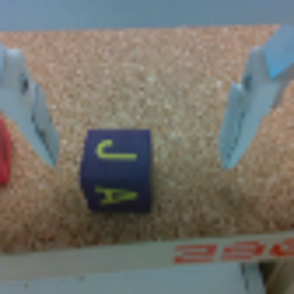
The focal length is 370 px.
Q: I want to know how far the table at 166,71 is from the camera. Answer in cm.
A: 27.7 centimeters
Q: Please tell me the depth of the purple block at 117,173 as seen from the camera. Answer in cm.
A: 17.4 centimeters
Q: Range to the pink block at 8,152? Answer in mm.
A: 221 millimeters
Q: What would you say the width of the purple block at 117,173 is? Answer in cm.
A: 3.2 centimeters
